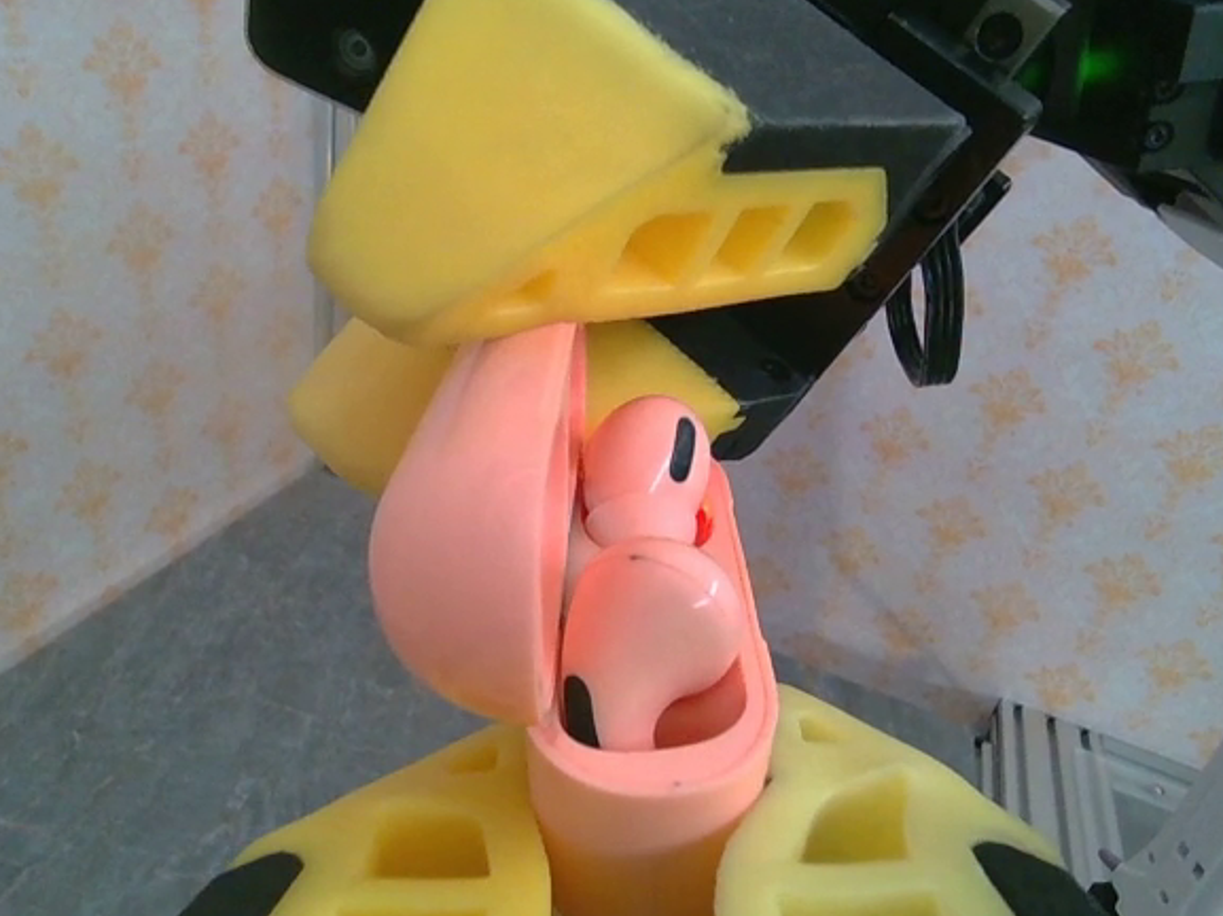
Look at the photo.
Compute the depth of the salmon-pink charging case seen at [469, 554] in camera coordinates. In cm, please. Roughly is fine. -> 6 centimetres.
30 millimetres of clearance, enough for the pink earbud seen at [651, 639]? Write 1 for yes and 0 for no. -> 1
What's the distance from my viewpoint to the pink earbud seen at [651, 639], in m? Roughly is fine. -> 0.07 metres.
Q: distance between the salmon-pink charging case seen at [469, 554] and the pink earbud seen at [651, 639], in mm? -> 17 millimetres.
